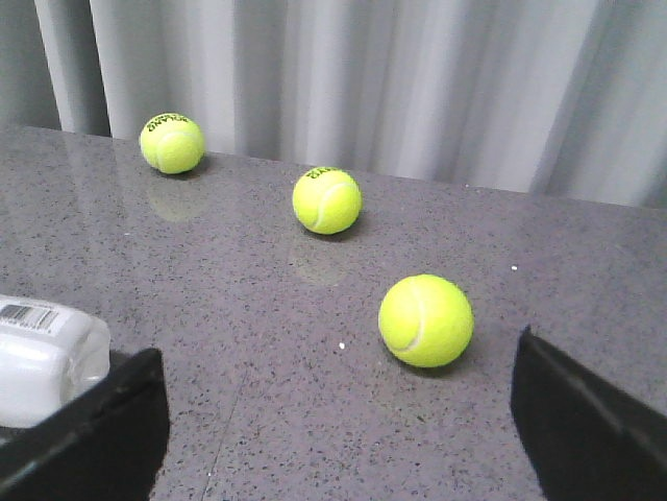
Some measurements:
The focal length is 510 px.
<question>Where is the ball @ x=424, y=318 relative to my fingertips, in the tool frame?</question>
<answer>5.9 cm right; 10.2 cm down; 20.9 cm forward</answer>
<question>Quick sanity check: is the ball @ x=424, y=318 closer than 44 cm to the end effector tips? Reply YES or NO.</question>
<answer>YES</answer>
